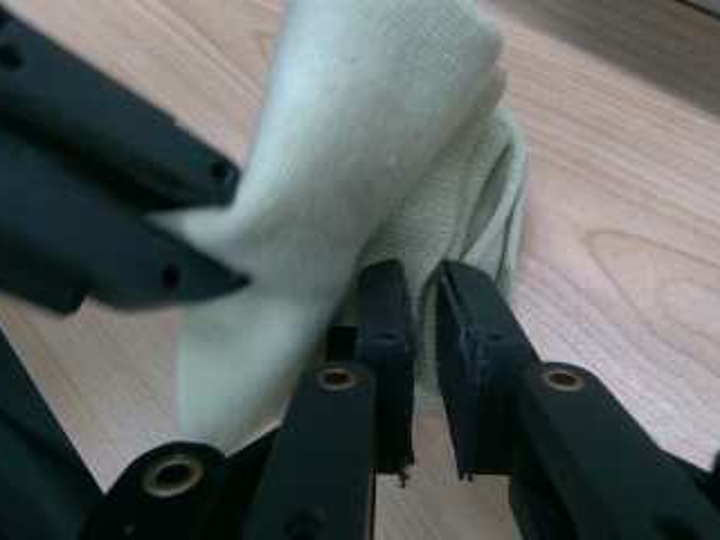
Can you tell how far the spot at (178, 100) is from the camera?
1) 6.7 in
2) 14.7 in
1
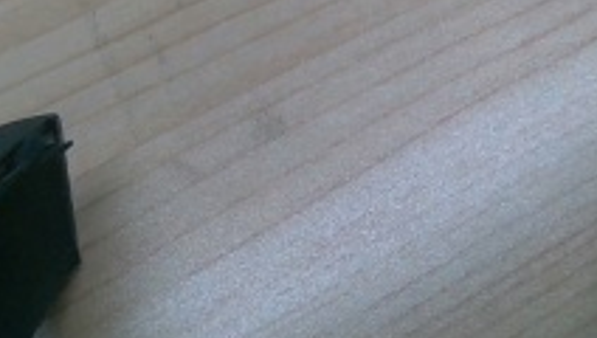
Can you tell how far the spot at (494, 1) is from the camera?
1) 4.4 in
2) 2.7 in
1
